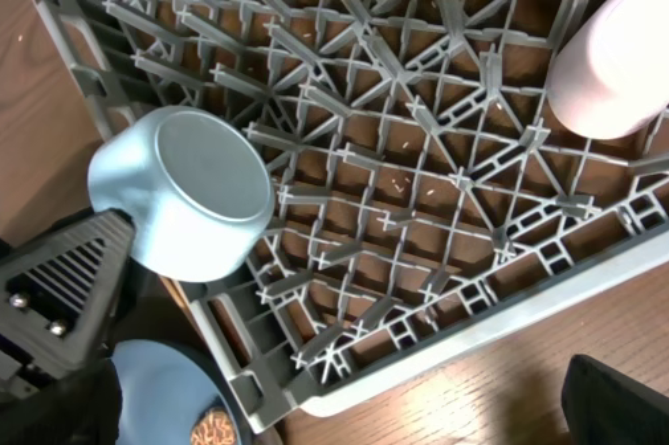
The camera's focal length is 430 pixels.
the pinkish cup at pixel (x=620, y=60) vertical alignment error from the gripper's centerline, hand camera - Up 0.063 m
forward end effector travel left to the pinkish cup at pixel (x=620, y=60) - 0.165 m
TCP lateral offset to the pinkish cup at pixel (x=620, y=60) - Right 0.140 m
